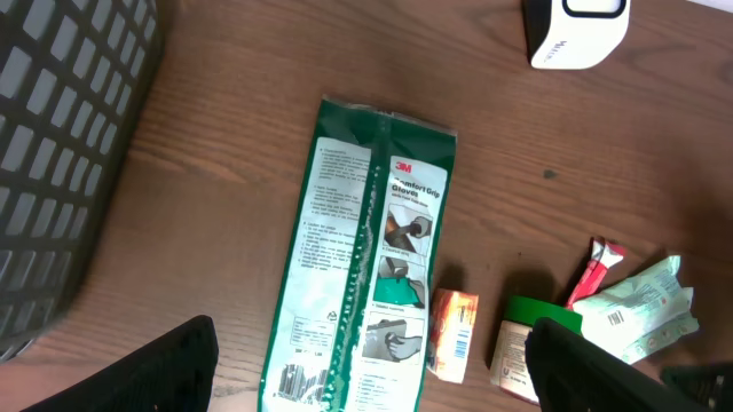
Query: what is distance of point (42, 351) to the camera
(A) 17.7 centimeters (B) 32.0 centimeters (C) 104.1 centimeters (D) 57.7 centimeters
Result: B
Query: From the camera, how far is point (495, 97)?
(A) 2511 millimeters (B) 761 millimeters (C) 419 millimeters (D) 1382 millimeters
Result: C
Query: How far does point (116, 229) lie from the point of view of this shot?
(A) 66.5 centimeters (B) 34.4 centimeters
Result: B
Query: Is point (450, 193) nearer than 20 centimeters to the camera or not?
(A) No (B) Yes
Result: A
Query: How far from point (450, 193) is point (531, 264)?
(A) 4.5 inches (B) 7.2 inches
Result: A
